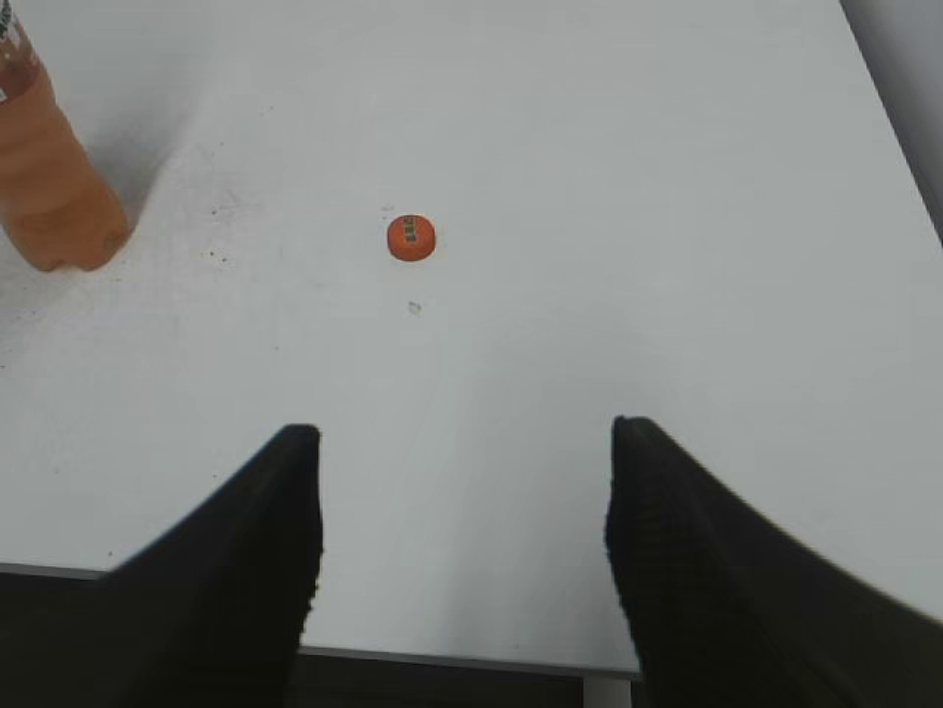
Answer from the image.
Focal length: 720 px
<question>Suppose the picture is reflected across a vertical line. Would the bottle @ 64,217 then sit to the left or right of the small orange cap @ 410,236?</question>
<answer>right</answer>
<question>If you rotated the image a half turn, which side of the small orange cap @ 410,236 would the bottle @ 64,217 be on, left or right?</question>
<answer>right</answer>
